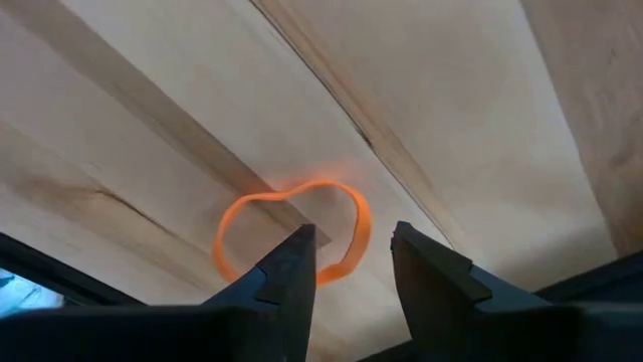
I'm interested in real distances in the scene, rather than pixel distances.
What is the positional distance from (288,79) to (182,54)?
0.03 metres

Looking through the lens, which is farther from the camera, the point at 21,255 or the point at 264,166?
the point at 21,255

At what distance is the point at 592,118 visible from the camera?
0.320 feet

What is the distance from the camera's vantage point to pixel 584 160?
0.349 ft

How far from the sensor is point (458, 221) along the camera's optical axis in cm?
12.2

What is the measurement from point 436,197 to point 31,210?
0.14 m

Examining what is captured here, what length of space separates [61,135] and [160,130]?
0.03 metres

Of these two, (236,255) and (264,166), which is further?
(236,255)

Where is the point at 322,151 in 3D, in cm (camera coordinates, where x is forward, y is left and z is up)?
(10.3, 0.2, 1.0)

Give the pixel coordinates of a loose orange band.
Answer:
(359, 235)

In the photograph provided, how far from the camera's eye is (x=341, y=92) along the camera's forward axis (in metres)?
0.09

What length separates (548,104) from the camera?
0.310 feet

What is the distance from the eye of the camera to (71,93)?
3.56 inches

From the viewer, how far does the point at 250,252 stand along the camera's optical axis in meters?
0.13

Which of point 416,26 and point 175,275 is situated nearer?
point 416,26

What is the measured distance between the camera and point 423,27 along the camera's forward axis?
0.08 meters

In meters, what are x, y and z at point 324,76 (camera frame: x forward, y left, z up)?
(0.089, 0.001, 0.028)
